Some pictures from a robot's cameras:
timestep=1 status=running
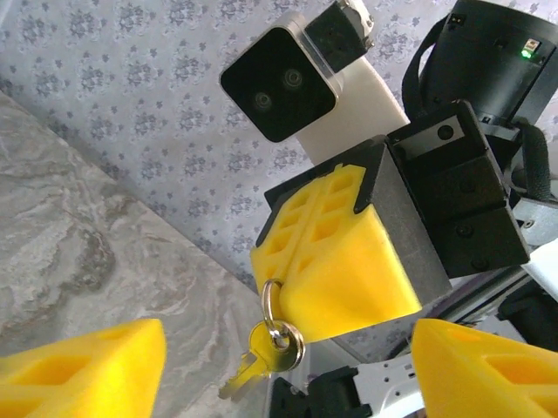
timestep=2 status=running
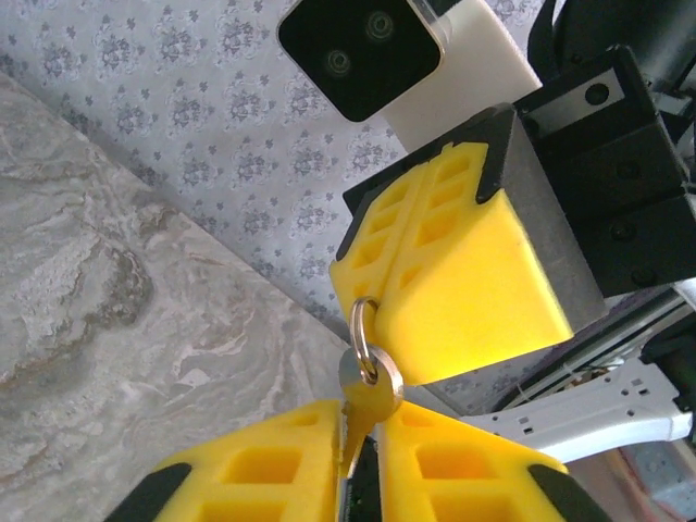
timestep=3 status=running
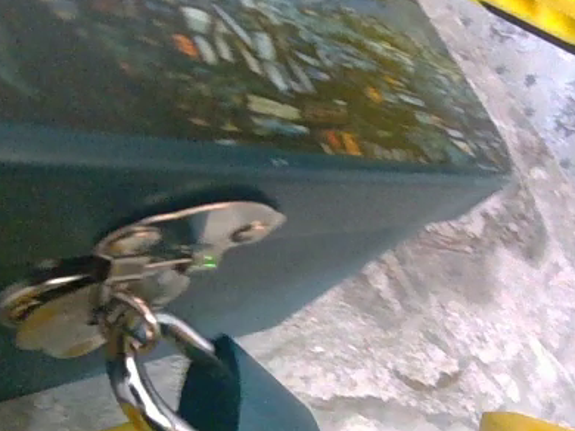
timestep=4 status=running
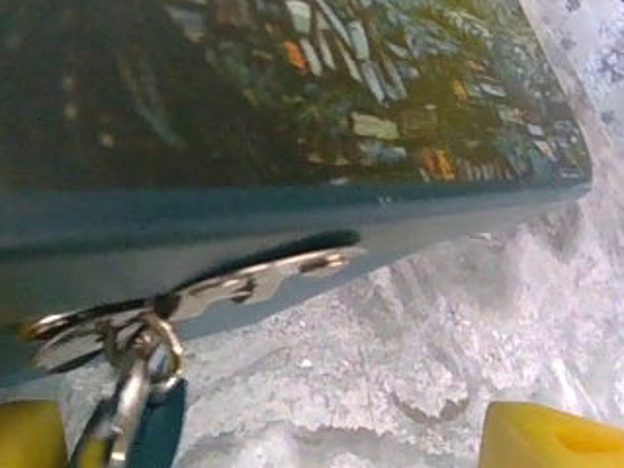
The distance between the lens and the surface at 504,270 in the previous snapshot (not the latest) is 11.3 in.
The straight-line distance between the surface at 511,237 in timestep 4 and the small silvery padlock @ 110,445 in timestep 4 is 9.7 in.
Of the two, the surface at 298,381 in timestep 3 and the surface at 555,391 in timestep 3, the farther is the surface at 555,391 in timestep 3.
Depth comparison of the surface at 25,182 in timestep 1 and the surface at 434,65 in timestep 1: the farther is the surface at 25,182 in timestep 1.
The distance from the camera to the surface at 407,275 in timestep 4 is 9.0 in.
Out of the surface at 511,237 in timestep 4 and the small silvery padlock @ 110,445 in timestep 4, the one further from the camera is the surface at 511,237 in timestep 4.
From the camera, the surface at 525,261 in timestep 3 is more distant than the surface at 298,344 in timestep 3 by 6.1 in.
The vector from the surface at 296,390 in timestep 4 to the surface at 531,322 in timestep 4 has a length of 5.7 in.
